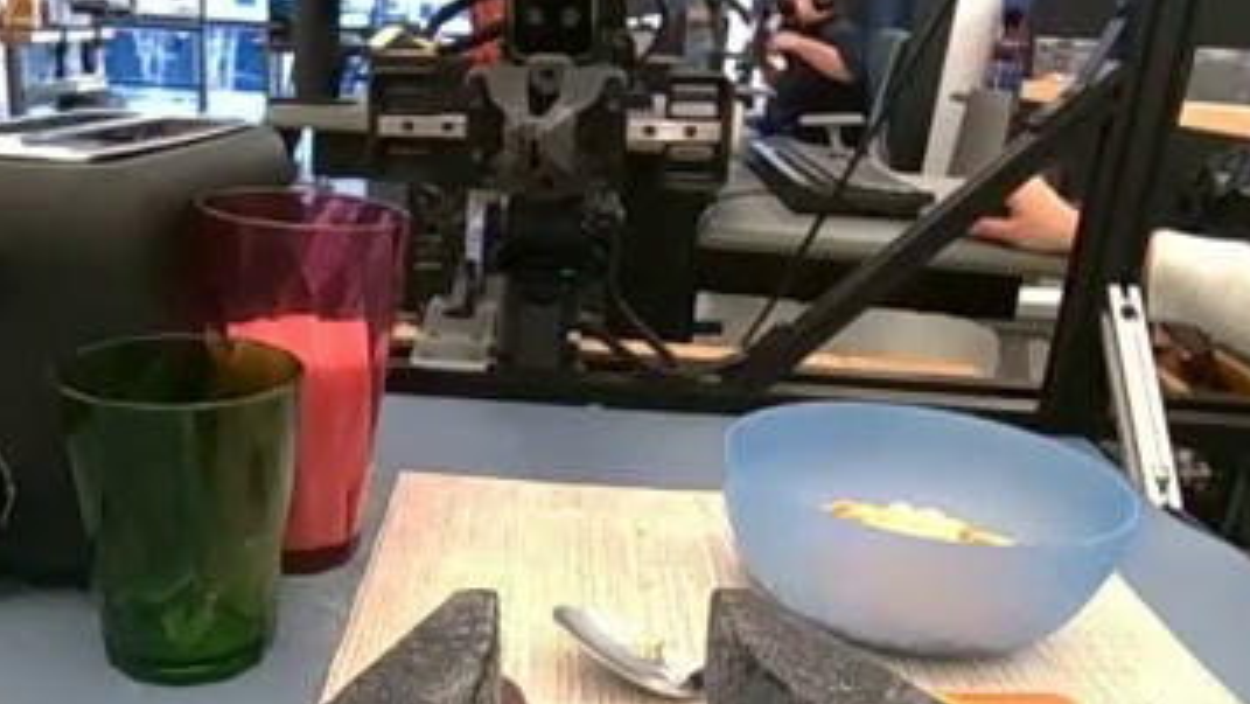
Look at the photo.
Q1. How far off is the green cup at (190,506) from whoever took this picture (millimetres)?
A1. About 384 millimetres

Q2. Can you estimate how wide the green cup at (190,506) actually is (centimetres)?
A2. About 7.1 centimetres

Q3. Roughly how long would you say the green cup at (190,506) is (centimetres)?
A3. About 13.0 centimetres

